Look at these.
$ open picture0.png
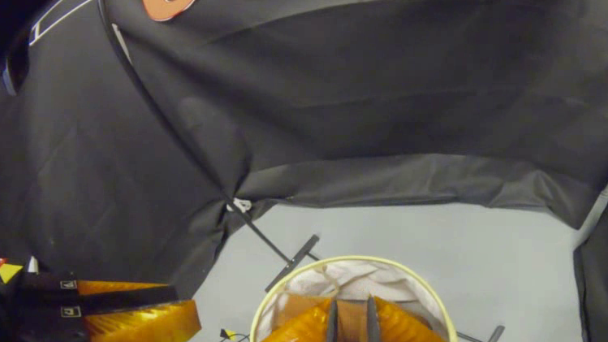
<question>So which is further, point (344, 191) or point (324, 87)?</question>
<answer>Looks like point (344, 191).</answer>
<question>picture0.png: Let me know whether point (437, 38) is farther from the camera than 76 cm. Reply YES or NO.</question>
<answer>NO.</answer>
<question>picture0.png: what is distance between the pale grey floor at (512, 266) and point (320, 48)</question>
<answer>I get 102.0 cm.</answer>
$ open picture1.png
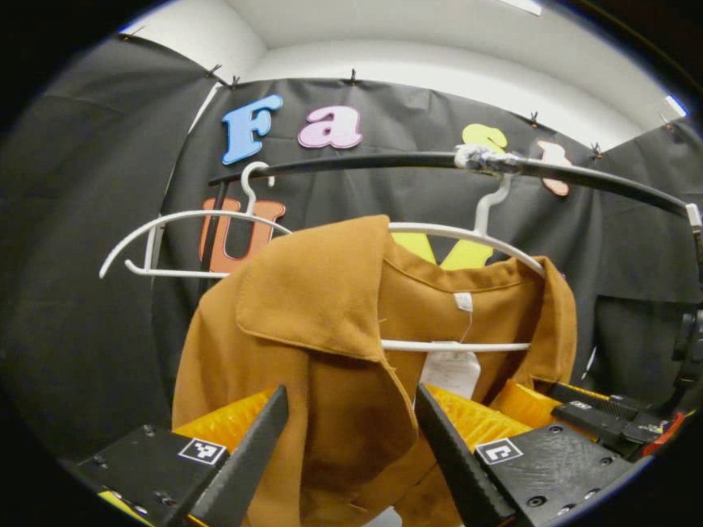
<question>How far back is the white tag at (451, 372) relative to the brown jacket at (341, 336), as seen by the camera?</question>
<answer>4.0 cm, approximately.</answer>
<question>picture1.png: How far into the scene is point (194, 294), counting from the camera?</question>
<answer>Roughly 73.8 cm.</answer>
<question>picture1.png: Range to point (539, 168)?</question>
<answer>Roughly 14.5 cm.</answer>
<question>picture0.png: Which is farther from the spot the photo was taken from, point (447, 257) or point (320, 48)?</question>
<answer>Point (447, 257), I'd say.</answer>
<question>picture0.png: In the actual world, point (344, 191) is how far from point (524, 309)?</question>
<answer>Roughly 84.8 cm in a straight line.</answer>
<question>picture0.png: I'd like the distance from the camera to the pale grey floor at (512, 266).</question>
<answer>64.0 cm.</answer>
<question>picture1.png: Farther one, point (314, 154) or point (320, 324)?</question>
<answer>It's point (314, 154).</answer>
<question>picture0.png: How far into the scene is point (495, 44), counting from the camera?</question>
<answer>The camera is 45.7 cm from point (495, 44).</answer>
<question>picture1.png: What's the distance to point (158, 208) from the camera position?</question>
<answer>The camera is 69.6 cm from point (158, 208).</answer>
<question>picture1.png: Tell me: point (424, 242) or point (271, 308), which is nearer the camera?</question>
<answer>Point (271, 308).</answer>
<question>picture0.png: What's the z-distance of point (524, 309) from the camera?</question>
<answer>It's 49.6 cm away.</answer>
